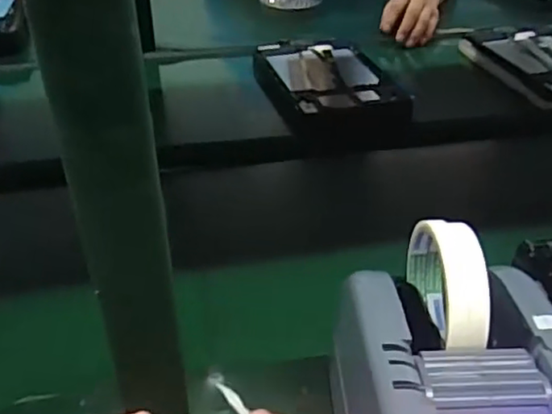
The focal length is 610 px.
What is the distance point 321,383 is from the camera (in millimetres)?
434

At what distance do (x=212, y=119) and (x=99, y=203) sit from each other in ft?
2.460

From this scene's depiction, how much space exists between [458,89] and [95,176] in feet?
2.828

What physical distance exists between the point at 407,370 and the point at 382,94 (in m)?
0.561

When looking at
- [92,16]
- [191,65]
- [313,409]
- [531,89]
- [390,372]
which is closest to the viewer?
[92,16]

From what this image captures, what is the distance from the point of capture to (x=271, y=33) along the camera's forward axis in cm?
111.6

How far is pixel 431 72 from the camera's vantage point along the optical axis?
1.039m

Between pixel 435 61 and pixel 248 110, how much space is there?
32.6 centimetres

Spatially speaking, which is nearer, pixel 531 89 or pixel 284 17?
pixel 531 89

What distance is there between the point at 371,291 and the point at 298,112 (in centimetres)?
46.5

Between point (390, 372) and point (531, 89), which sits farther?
point (531, 89)

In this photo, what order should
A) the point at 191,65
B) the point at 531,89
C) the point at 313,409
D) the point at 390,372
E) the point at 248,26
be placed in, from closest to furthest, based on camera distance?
1. the point at 390,372
2. the point at 313,409
3. the point at 531,89
4. the point at 191,65
5. the point at 248,26

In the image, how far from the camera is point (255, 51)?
93.2cm

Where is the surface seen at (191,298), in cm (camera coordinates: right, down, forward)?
(-7.1, 7.7, 51.4)

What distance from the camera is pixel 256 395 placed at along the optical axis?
16.91 inches

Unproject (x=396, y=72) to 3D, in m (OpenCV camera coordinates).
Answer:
(0.208, -0.232, 1.051)

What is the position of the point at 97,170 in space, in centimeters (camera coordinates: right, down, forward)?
(-8.4, -1.7, 29.0)

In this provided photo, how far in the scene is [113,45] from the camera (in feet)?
0.854

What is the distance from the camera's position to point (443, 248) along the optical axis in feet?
1.031

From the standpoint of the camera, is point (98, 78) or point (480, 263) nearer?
point (98, 78)

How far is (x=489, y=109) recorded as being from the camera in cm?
104.1

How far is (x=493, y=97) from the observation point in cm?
101.8

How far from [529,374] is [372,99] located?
0.533 meters
